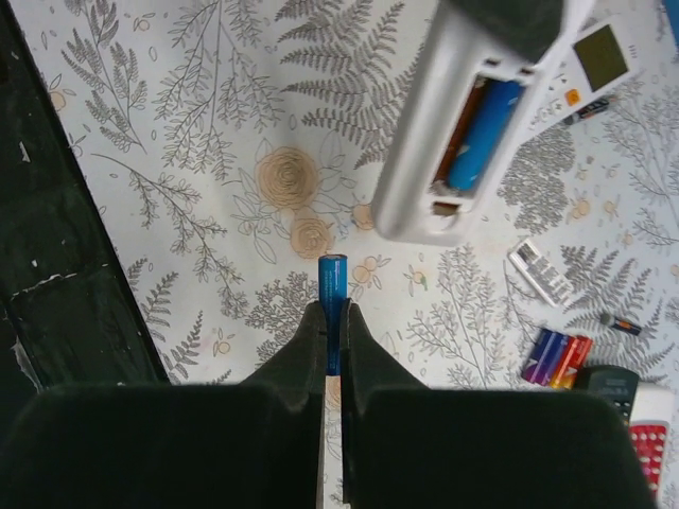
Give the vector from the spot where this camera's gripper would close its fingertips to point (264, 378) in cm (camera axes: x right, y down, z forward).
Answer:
(-1.3, 0.4, -6.8)

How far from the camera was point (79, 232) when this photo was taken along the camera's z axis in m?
0.245

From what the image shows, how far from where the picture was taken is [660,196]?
1.100 feet

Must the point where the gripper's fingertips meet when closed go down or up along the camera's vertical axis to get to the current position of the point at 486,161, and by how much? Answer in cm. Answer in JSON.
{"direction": "up", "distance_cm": 5.6}

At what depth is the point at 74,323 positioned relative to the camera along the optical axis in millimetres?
248

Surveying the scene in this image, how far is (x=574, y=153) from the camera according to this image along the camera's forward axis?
314 millimetres

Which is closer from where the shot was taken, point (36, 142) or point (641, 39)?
point (36, 142)

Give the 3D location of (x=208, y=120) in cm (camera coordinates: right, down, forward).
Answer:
(-8.0, -8.5, 25.4)

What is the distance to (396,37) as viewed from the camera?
0.904 ft

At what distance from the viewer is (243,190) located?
26.2 cm

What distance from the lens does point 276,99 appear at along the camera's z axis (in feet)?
0.859

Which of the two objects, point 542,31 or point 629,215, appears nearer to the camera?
point 542,31

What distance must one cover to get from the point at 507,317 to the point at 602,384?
8.5 centimetres

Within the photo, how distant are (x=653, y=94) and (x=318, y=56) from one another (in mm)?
268

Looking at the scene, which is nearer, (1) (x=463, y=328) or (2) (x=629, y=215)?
(1) (x=463, y=328)

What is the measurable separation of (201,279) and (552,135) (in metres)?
0.271

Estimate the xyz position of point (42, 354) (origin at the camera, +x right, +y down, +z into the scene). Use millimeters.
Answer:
(-177, 57, 245)

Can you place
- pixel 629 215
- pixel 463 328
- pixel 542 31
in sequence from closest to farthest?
pixel 542 31, pixel 463 328, pixel 629 215

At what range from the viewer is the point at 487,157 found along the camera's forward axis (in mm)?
155

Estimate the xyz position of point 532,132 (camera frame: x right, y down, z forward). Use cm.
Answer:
(13.0, -8.6, 28.0)

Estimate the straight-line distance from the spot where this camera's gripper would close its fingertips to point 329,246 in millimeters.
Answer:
131

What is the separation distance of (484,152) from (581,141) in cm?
21.3

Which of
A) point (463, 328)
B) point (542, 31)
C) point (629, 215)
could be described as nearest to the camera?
point (542, 31)

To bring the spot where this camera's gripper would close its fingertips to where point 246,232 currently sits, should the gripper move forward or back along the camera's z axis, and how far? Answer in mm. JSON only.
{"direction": "forward", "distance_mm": 115}

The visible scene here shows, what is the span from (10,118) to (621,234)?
0.427m

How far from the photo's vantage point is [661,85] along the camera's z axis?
12.85 inches

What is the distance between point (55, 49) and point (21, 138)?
5.4cm
